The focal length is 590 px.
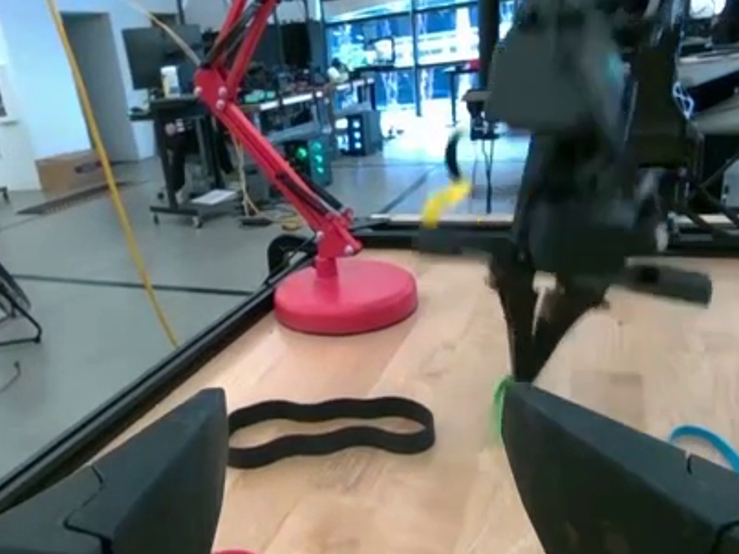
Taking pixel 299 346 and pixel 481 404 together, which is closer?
pixel 481 404

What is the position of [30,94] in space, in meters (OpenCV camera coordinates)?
(-3.137, -1.697, 5.217)

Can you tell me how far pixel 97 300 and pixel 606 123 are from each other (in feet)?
10.057

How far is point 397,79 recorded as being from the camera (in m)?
4.681

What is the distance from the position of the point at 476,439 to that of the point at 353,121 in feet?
14.996

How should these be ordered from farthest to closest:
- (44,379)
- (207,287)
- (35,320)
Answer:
(207,287) > (35,320) > (44,379)

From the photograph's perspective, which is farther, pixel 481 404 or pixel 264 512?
pixel 481 404

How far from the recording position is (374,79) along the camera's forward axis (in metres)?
4.698

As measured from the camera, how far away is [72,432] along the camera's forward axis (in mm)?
388

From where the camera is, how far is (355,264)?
2.154 ft

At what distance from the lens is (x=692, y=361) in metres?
0.468

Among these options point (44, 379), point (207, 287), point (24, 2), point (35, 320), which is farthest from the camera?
point (24, 2)

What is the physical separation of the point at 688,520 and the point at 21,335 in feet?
9.855

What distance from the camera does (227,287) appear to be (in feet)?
10.007

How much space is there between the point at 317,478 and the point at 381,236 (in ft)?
1.583

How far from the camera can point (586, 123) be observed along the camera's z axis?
1.006ft

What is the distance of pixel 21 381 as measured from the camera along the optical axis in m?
2.157

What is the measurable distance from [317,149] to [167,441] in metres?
4.766

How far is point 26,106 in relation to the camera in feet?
17.053

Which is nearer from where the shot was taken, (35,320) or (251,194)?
(35,320)

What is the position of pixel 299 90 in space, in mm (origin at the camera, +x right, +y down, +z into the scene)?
(-551, -1425, 4559)

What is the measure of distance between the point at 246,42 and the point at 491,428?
1.414ft

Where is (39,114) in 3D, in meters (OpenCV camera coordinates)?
(-3.093, -1.530, 5.290)
